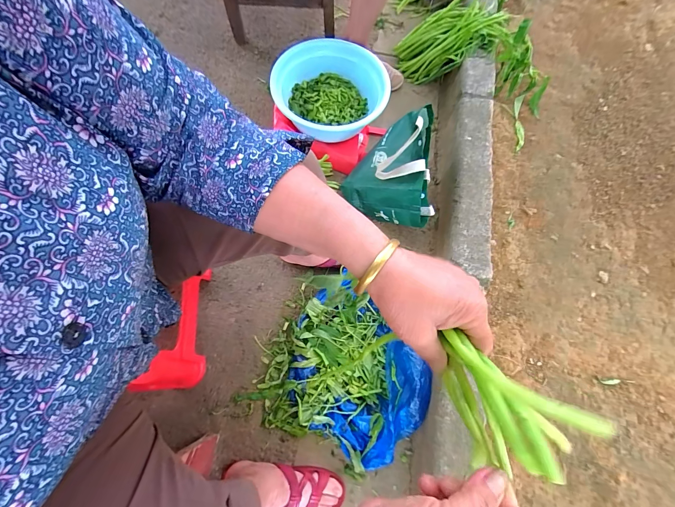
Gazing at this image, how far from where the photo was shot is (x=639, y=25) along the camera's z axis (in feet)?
3.691

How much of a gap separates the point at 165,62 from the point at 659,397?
109.8cm

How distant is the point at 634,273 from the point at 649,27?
3.266 feet

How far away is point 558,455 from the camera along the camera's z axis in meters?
0.641

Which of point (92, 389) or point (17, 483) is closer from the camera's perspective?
point (17, 483)

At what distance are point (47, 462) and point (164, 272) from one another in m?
0.248

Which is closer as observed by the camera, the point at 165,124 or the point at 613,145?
the point at 165,124

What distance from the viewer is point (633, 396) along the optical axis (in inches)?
27.35

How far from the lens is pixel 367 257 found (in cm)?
23.6

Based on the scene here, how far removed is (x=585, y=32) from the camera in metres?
1.088

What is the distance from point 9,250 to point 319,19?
117.3 cm

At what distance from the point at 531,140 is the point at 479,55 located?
29.0cm

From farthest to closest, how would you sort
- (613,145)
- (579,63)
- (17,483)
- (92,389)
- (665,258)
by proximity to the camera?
(579,63) → (613,145) → (665,258) → (92,389) → (17,483)

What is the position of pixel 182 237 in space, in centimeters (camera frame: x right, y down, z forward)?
(-18.1, -1.8, 35.3)

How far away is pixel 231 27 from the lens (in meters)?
0.919

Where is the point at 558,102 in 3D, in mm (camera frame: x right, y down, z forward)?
(706, -480, 984)

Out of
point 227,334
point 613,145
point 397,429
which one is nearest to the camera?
point 397,429

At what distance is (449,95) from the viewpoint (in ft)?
3.120

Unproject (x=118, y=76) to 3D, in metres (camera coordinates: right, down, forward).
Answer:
(-0.140, -0.113, 0.195)

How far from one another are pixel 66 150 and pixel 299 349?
0.574m

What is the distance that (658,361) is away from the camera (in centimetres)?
73.3

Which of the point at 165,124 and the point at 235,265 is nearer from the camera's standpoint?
the point at 165,124

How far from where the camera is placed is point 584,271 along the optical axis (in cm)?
78.7
